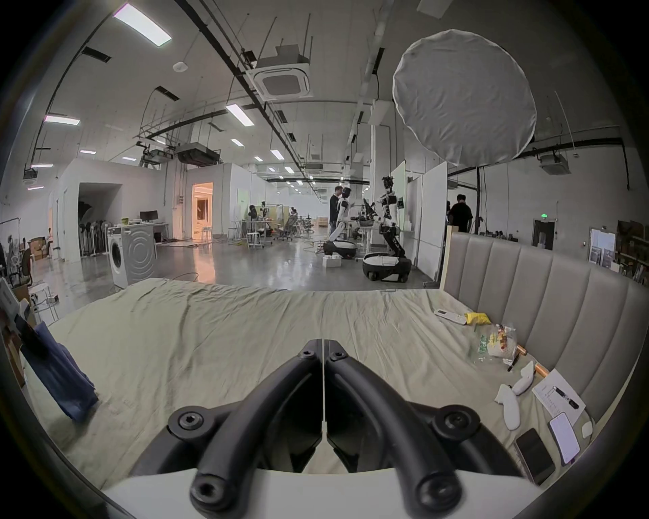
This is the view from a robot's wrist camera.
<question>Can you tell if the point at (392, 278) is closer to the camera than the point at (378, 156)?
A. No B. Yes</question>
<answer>B</answer>
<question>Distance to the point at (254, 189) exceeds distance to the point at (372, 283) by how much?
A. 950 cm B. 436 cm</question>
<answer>B</answer>
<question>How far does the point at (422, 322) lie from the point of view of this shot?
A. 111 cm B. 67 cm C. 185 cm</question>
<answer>B</answer>
